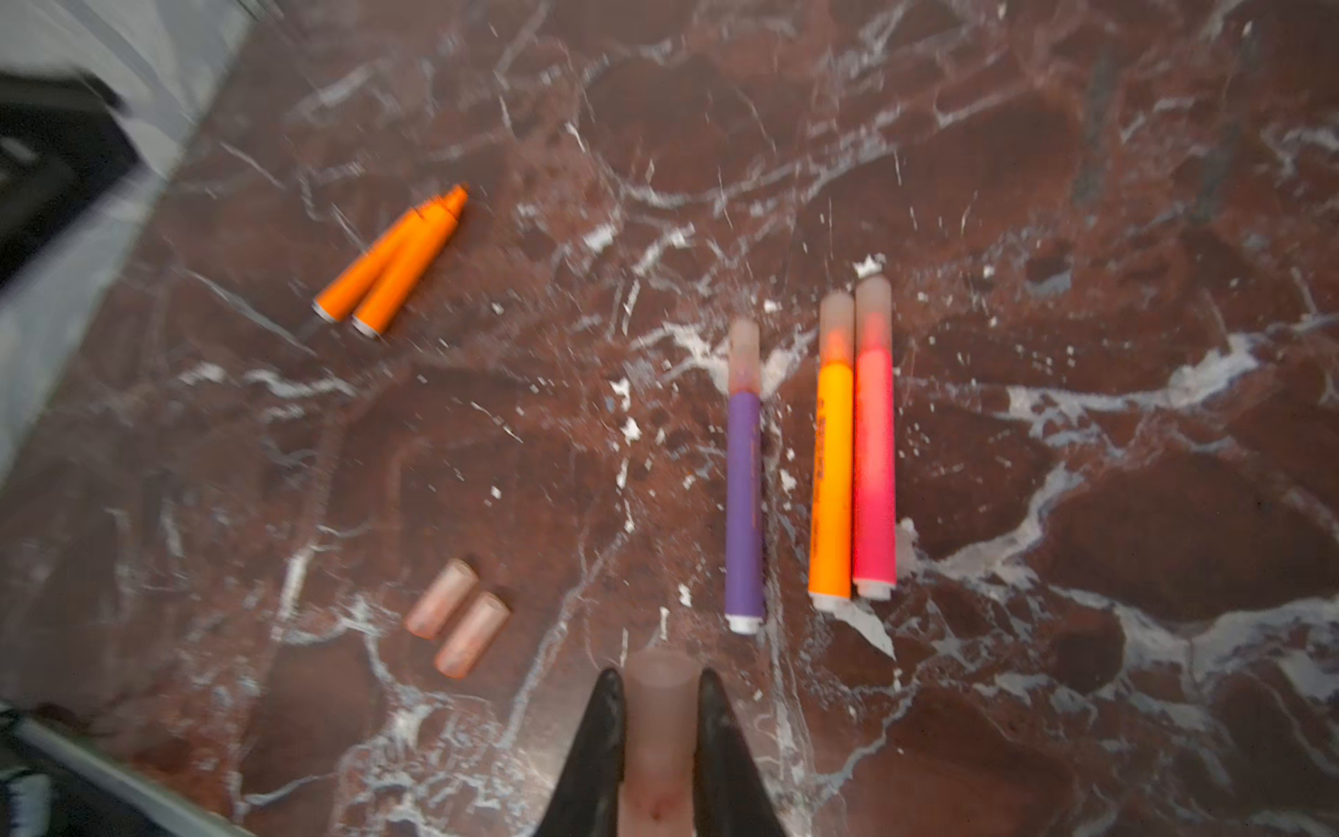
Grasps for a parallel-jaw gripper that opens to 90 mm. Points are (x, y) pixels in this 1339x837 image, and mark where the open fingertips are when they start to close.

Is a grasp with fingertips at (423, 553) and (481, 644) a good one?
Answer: No

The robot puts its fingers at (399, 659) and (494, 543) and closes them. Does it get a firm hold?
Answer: Yes

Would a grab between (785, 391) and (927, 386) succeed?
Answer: Yes

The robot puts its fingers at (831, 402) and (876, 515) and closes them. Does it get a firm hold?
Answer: No

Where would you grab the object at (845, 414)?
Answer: [[790, 434], [918, 440]]

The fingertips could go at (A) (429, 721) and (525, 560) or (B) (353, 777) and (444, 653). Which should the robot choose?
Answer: A

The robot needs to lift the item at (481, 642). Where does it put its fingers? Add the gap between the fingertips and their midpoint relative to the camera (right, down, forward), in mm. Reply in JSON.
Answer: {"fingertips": [[443, 691], [510, 585]], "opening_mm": 56, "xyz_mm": [-87, 100, 234]}

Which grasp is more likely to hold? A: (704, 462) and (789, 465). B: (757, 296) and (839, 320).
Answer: A

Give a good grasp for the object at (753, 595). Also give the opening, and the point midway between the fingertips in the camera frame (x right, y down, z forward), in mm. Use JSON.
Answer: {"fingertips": [[706, 464], [786, 462]], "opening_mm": 37, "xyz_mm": [44, 18, 221]}

